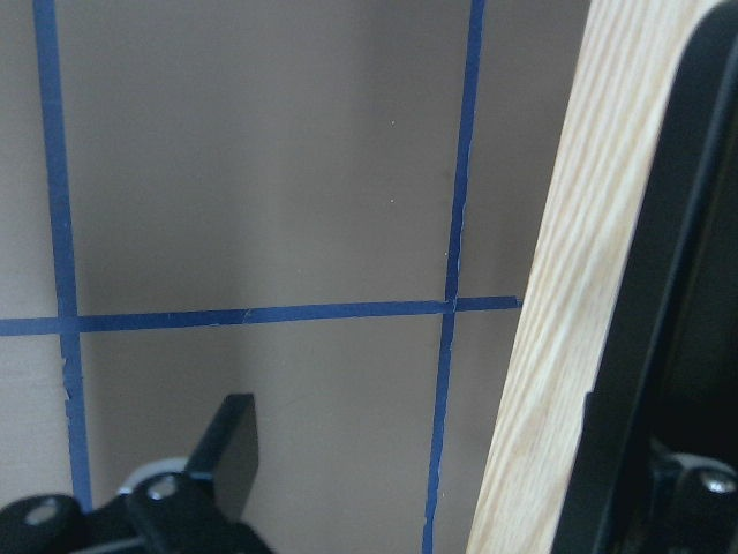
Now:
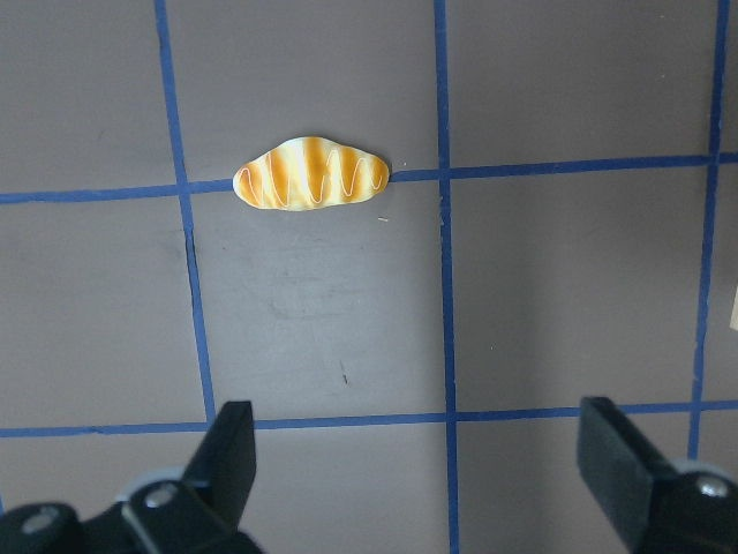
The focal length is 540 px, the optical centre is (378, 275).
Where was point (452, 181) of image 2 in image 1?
[83, 336]
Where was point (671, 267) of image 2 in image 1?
[399, 434]
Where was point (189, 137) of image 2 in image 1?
out of view
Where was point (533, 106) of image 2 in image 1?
[211, 231]
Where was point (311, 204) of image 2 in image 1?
out of view
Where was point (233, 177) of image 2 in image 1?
out of view
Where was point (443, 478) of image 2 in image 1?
out of view
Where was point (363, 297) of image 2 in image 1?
out of view
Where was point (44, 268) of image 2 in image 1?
out of view
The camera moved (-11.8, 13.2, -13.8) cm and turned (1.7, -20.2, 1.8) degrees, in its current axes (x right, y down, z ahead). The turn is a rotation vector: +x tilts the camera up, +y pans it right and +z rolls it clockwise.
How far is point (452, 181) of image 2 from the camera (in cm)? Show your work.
Match in image 1: (83, 336)
Lens distortion: small
Corrected for the turn = (83, 336) rotated by (-1.7, 20.2, -1.8) degrees = (299, 350)
Shift in y = 350 - 181 = 169 px
Pixels from centre = 350 - 275 = 75 px
Depth = (focal length * move down - pixels from centre * move ahead) / shift = (540 * 13.2 - 75 * (-13.8)) / 169 = (7128 - (-1035)) / 169 = 8163 / 169 = 48.3 cm
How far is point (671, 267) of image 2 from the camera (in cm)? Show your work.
Match in image 1: (399, 434)
Lens distortion: small
Corrected for the turn = (399, 434) rotated by (-1.7, 20.2, -1.8) degrees = (608, 462)
Shift in y = 462 - 267 = 195 px
Pixels from centre = 462 - 275 = 187 px
Depth = (focal length * move down - pixels from centre * move ahead) / shift = (540 * 13.2 - 187 * (-13.8)) / 195 = (7128 - (-2580.6)) / 195 = 9708.6 / 195 = 49.8 cm
